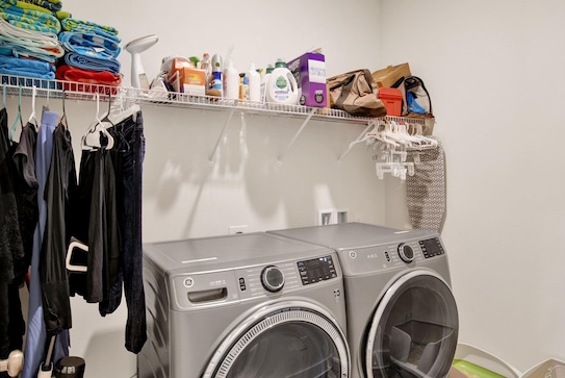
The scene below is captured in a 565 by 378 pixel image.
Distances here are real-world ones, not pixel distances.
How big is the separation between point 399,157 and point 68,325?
2.11m

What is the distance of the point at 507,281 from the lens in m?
2.10

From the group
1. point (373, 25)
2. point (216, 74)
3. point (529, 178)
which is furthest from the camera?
point (373, 25)

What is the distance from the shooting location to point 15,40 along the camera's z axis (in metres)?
1.20

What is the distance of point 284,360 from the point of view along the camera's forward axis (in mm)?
1345

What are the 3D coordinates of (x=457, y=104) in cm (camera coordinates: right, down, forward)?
(110, -53, 231)

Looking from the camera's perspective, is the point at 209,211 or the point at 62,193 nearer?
the point at 62,193

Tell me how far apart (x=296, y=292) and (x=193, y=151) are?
1008 mm

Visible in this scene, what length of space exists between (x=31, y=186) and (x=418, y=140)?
2.00 meters

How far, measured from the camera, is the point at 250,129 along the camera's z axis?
2147mm

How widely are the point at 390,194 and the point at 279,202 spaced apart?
0.95m

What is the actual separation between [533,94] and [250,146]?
5.09 ft

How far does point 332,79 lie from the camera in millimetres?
2190

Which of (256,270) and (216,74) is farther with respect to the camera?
(216,74)

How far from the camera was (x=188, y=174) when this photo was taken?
76.6 inches

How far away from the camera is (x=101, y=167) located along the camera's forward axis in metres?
1.23

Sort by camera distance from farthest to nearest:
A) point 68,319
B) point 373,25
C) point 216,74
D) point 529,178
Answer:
point 373,25, point 529,178, point 216,74, point 68,319

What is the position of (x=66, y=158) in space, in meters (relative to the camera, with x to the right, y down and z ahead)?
(-0.72, -0.10, 1.19)

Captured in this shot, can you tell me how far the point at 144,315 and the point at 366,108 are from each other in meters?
1.50

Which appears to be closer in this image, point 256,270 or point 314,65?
point 256,270

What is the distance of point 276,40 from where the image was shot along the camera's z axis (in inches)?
88.2

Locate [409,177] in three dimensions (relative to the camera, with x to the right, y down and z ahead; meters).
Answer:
(0.88, -0.08, 2.56)

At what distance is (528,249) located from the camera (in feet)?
6.59
